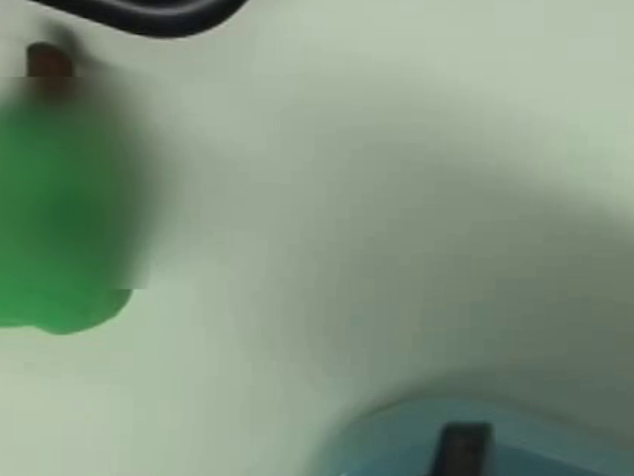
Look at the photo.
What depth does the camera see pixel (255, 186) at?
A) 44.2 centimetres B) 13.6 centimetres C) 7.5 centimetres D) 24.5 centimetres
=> A) 44.2 centimetres
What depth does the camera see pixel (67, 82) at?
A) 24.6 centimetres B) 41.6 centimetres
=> B) 41.6 centimetres
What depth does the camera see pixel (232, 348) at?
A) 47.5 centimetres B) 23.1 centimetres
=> A) 47.5 centimetres
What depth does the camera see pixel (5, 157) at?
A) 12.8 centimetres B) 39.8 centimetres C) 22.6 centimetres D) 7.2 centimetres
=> B) 39.8 centimetres
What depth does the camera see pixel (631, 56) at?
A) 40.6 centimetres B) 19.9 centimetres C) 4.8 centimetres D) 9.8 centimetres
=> A) 40.6 centimetres
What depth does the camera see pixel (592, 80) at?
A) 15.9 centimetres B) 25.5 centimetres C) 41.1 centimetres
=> C) 41.1 centimetres
